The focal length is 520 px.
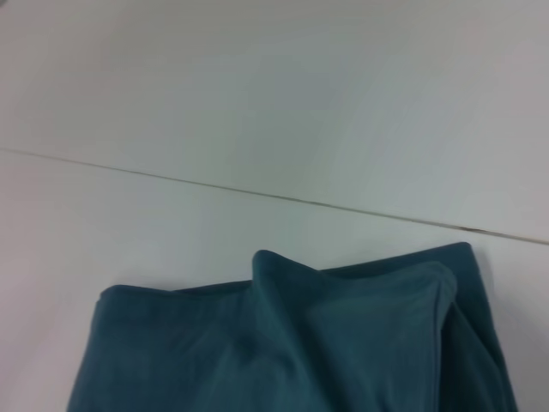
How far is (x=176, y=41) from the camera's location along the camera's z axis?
1.920 feet

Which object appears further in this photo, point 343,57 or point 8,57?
point 8,57

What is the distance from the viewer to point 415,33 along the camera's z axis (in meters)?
0.486

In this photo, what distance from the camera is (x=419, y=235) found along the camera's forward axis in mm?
352

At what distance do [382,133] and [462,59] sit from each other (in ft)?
0.341

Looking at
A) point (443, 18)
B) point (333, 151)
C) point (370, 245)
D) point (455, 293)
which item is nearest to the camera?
point (455, 293)

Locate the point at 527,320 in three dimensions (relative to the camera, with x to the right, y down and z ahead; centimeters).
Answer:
(14.1, 6.4, 30.0)

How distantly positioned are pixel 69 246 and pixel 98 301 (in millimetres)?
71

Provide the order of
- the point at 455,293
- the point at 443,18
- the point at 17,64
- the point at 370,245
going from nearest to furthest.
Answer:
the point at 455,293 → the point at 370,245 → the point at 443,18 → the point at 17,64

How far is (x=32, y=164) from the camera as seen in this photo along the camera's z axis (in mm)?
513

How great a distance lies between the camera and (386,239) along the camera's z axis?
35.7 cm

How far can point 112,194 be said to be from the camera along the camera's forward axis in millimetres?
456

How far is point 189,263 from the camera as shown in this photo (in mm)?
387

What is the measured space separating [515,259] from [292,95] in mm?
244

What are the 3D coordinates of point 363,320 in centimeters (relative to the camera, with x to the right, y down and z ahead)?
(5.0, 6.8, 31.4)

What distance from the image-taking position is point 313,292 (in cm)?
33.9

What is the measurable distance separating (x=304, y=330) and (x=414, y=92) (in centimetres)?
23.0

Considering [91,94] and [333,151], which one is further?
[91,94]

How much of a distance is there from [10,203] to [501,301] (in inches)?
16.61

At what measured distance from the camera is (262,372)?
0.317 meters

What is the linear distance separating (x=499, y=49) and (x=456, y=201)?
0.166 metres

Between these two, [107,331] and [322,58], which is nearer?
[107,331]

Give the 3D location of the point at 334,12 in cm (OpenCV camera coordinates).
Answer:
(5.6, -20.3, 54.1)
